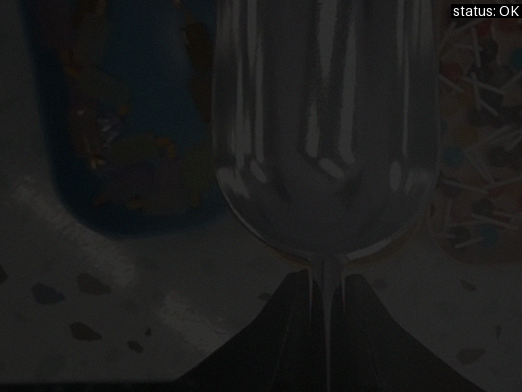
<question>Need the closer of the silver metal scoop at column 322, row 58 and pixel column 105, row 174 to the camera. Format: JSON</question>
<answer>{"value": "silver metal scoop at column 322, row 58"}</answer>
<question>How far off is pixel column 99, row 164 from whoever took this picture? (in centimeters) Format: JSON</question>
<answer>{"value_cm": 34.2}</answer>
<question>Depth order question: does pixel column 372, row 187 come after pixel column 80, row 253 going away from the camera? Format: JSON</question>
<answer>{"value": false}</answer>
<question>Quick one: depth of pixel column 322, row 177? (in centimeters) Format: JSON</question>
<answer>{"value_cm": 13.6}</answer>
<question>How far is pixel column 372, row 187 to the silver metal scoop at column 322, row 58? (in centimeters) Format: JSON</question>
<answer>{"value_cm": 3.4}</answer>
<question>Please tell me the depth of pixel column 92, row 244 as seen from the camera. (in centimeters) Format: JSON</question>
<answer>{"value_cm": 36.0}</answer>
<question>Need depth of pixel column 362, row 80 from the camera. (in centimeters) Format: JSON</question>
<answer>{"value_cm": 14.0}</answer>
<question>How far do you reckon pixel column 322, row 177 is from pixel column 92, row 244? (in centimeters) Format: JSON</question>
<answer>{"value_cm": 25.4}</answer>
